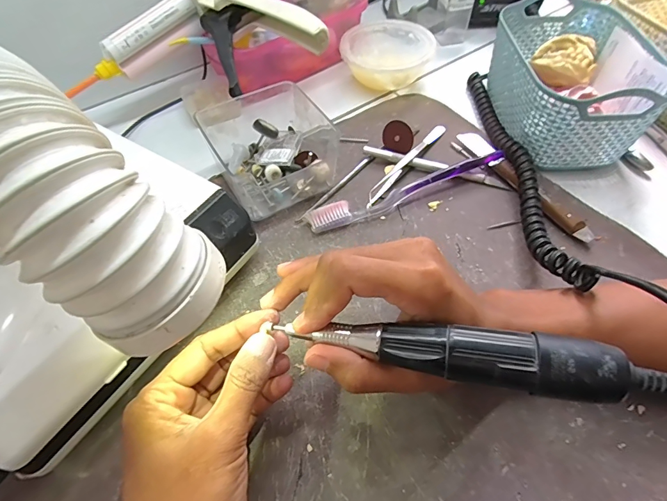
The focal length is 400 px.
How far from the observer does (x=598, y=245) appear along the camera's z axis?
0.325 m

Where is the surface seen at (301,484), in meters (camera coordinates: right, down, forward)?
(-0.019, 0.136, 0.233)

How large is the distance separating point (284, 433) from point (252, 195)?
196 millimetres

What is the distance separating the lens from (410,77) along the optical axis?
44.5 cm

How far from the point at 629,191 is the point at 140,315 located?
0.410 m

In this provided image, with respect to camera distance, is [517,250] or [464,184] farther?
[464,184]

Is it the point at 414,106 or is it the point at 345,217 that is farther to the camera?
the point at 414,106

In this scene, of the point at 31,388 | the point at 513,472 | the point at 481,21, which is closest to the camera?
the point at 31,388

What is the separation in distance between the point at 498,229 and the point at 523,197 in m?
0.033

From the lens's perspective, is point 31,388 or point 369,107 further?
point 369,107

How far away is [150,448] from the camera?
184 mm

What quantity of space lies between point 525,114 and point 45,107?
0.351m

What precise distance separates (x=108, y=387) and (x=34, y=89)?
0.538 ft

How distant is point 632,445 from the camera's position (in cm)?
24.2

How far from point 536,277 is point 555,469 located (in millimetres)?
133

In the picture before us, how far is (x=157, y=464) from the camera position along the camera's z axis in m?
0.178

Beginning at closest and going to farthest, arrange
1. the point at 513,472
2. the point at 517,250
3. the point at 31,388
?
the point at 31,388, the point at 513,472, the point at 517,250

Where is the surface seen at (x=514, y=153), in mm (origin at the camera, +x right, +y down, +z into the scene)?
(163, -87, 359)

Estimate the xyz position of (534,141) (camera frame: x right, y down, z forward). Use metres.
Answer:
(0.179, -0.097, 0.355)

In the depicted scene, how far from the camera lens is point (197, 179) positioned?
286mm

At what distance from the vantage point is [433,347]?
0.616 ft

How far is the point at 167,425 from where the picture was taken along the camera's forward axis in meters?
0.194

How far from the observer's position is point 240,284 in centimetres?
31.2
